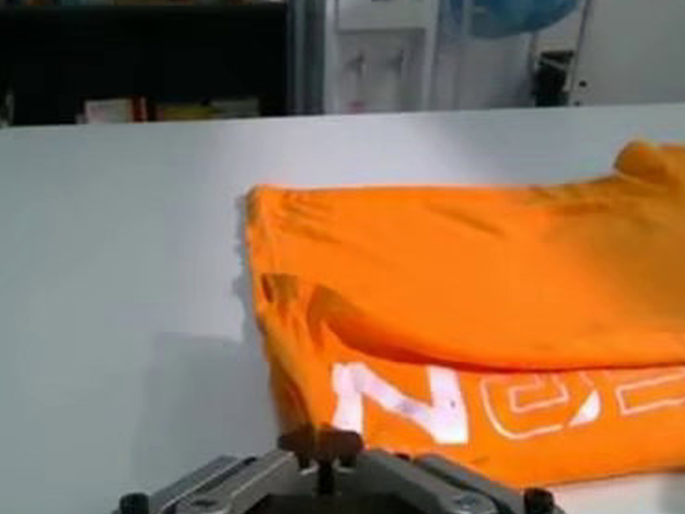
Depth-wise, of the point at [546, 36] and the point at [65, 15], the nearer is the point at [65, 15].
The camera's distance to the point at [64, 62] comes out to 178 cm.
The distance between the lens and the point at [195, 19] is 179 cm.
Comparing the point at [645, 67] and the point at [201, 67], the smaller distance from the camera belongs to the point at [201, 67].
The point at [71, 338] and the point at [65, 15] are 172 cm apart.
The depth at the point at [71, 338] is 32 cm.
